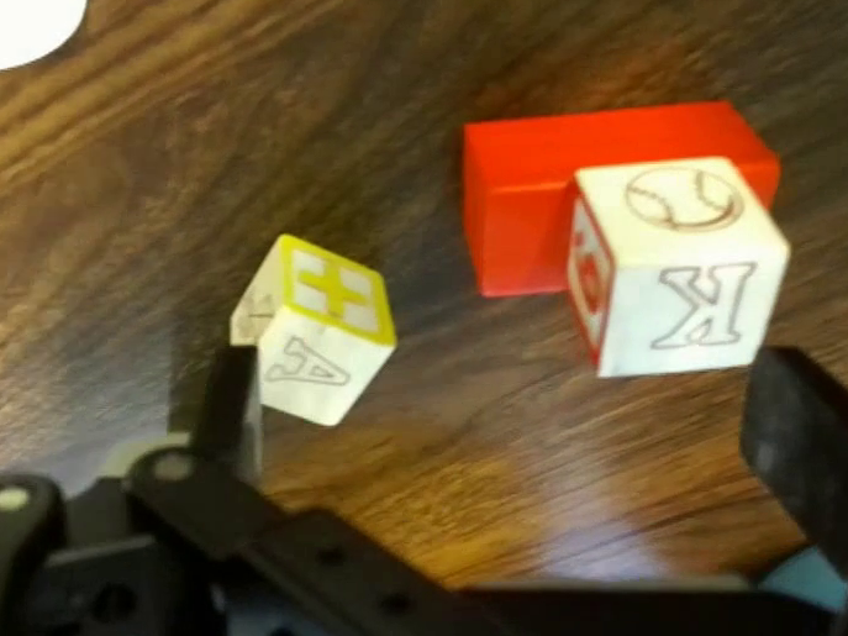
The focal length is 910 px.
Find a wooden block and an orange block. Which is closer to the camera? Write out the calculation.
Wooden block: pixel (677, 242), depth ≈ 15.9 cm
Orange block: pixel (528, 153), depth ≈ 19.1 cm
Comparison: 15.9 < 19.1
Closer to the camera: wooden block
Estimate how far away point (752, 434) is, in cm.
15.9
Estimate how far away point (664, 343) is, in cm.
16.8
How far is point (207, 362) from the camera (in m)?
0.250
